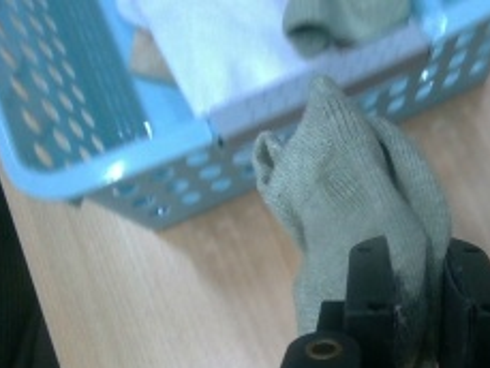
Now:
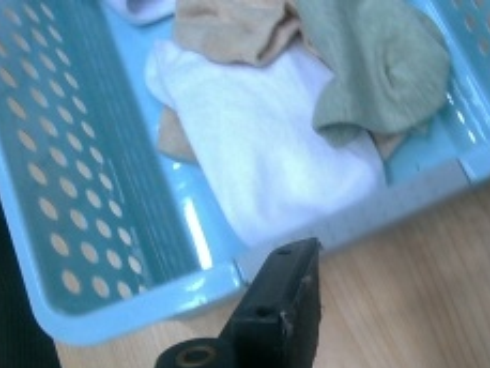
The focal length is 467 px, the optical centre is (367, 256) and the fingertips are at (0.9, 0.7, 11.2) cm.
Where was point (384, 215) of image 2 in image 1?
[350, 71]
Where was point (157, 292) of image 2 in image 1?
[125, 148]
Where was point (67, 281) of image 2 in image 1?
[39, 153]
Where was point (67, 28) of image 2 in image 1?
out of view
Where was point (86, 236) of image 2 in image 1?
[59, 128]
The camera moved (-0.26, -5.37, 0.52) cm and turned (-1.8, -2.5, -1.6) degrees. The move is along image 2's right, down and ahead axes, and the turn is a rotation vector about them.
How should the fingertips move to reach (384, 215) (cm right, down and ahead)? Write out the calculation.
In image 1: (350, 71)
Lens distortion: small
Without the rotation = (350, 71) rotated by (1.8, 2.5, 1.6) degrees = (376, 54)
Parallax in y = 54 − 215 = -161 px
Pixels from centre = 54 − 256 = -202 px
Depth = (focal length × move down − pixels from centre × move ahead) / parallax = (467 × (-5.37) − (-202) × 0.52) / (-161) = (-2507.79 − (-105.04)) / (-161) = -2402.75 / (-161) = 14.9 cm
Right of the camera = (x − centre x) × depth / focal length = (384 − 367) × 14.9 / 467 = 0.5 cm
Down from the camera = (y − centre y) × depth / focal length = (215 − 256) × 14.9 / 467 = -1.3 cm
From the fingertips = (right, down, depth) − fingertips = (0.5, -1.3, 14.9) − (0.9, 0.7, 11.2) = (-0.4, -2.0, 3.7) cm
Between the fingers? no
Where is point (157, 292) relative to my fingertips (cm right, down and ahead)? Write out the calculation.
In image 1: (125, 148)
Lens distortion: small
Without the rotation = (125, 148) rotated by (1.8, 2.5, 1.6) degrees = (152, 129)
Parallax in y = 129 − 292 = -163 px
Pixels from centre = 129 − 256 = -127 px
Depth = (focal length × move down − pixels from centre × move ahead) / parallax = (467 × (-5.37) − (-127) × 0.52) / (-163) = (-2507.79 − (-66.04)) / (-163) = -2441.75 / (-163) = 15.0 cm
Right of the camera = (x − centre x) × depth / focal length = (157 − 367) × 15.0 / 467 = -6.7 cm
Down from the camera = (y − centre y) × depth / focal length = (292 − 256) × 15.0 / 467 = 1.2 cm
From the fingertips = (right, down, depth) − fingertips = (-6.7, 1.2, 15.0) − (0.9, 0.7, 11.2) = (-7.6, 0.5, 3.8) cm
Between the fingers? no
